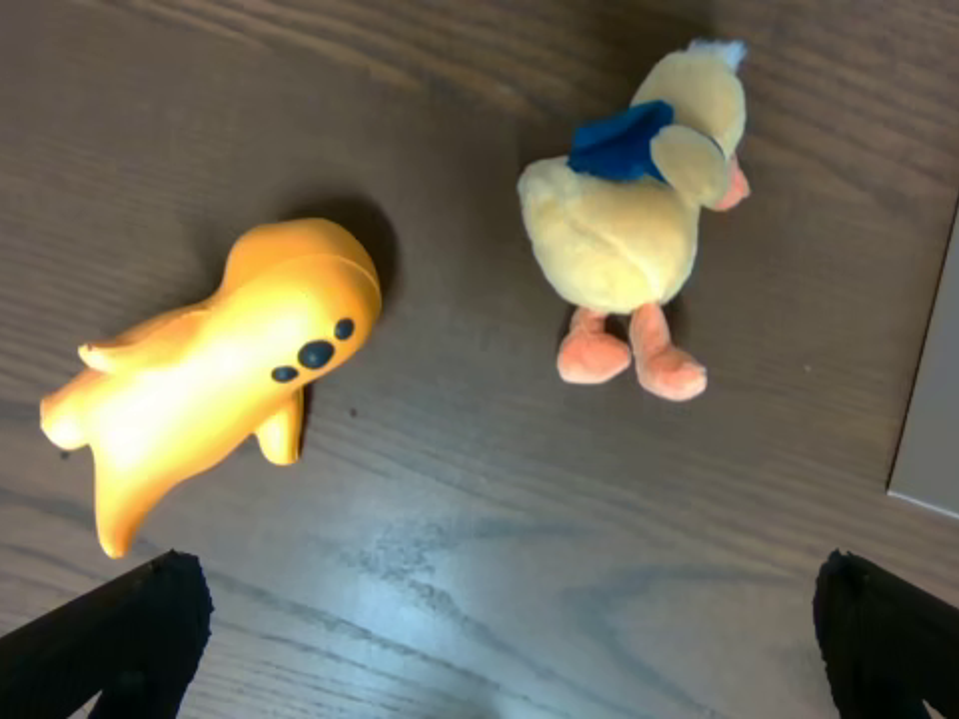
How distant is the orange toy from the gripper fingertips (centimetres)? 18.5cm.
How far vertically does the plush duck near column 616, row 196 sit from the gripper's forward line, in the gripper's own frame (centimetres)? 2.0cm up.
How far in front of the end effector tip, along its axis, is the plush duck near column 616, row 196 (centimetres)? 17.5cm.
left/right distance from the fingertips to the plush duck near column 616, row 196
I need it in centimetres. 4.2cm right.
